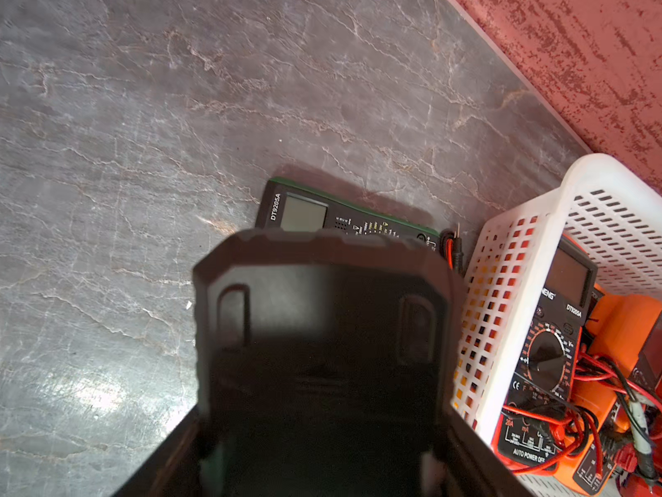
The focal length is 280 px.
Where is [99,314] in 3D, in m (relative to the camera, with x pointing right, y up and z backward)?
(-0.174, -0.047, -0.202)

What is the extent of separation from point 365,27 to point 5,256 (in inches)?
13.16

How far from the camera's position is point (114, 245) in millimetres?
204

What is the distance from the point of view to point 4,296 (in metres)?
0.184

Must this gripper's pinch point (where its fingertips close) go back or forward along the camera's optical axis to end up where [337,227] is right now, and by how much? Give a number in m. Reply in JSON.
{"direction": "forward", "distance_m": 0.136}

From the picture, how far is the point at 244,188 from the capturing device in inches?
9.14

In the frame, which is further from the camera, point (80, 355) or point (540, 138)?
point (540, 138)

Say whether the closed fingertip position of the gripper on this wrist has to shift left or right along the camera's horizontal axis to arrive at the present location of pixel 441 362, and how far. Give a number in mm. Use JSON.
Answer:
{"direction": "right", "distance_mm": 29}

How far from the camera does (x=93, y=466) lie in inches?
8.06

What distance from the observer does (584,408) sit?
0.796 feet

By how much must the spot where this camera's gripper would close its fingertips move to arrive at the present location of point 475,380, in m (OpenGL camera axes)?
(0.110, -0.041, -0.115)

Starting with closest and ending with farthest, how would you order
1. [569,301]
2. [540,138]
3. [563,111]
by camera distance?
[569,301] < [540,138] < [563,111]

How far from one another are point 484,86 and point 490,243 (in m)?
0.164

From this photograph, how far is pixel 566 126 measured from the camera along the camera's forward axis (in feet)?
1.168

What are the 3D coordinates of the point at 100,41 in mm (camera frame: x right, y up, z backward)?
(-169, 142, -196)

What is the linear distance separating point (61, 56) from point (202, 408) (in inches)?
10.24

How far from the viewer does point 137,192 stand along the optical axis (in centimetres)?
20.7

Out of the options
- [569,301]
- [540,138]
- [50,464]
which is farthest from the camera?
[540,138]

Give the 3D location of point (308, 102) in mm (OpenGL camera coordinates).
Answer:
(-20, 122, -247)

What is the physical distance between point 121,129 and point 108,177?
1.39 inches

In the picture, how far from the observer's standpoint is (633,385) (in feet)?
0.773

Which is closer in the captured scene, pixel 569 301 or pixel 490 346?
pixel 490 346

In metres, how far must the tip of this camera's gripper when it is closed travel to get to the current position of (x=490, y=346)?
0.164

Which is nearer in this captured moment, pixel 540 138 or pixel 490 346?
pixel 490 346

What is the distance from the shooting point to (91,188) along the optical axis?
7.79 inches

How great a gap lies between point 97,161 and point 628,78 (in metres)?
0.504

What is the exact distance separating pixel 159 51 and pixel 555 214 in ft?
1.025
